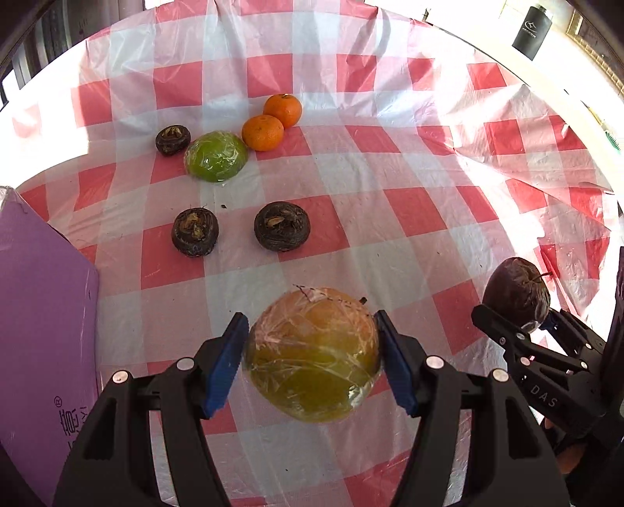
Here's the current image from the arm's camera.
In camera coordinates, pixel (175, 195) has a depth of 191 mm.
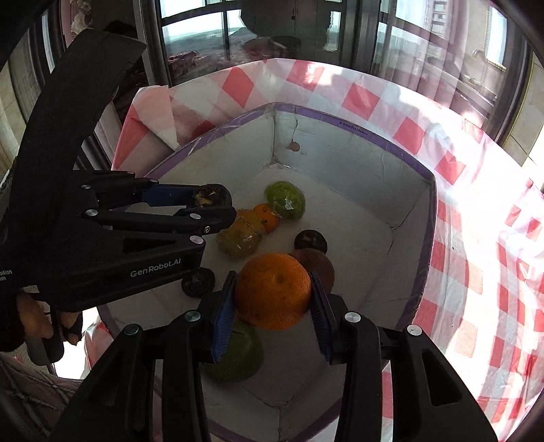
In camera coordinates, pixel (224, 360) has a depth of 147 mm.
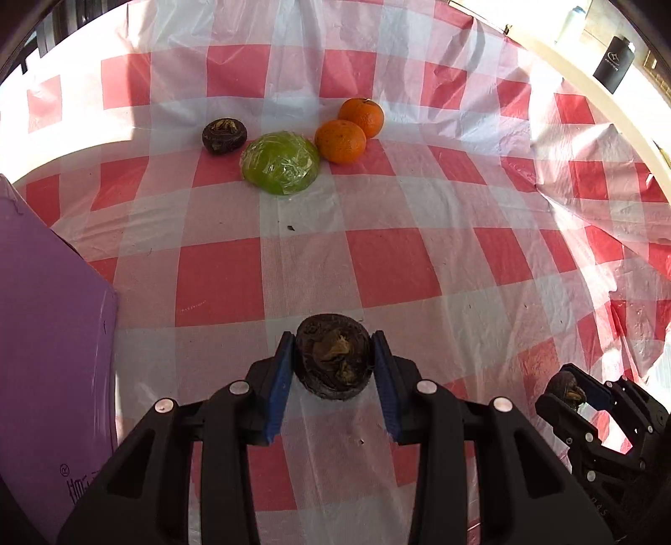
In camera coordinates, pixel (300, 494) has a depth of 100 mm.
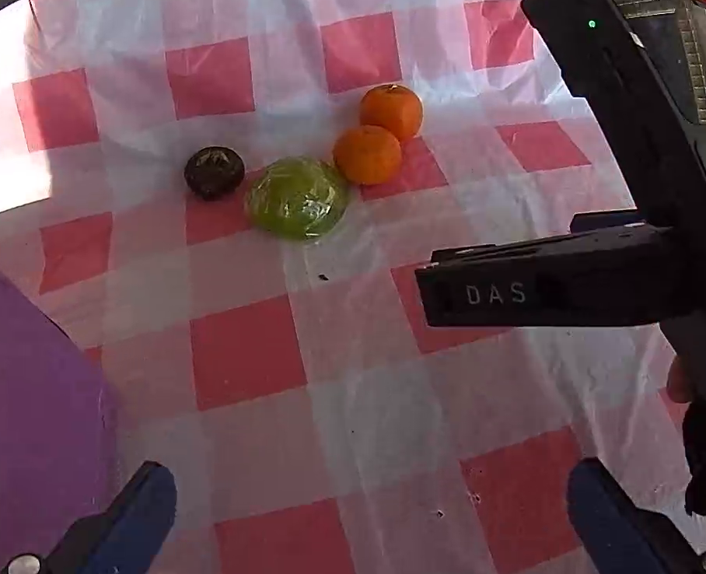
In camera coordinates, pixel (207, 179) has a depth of 297 mm.
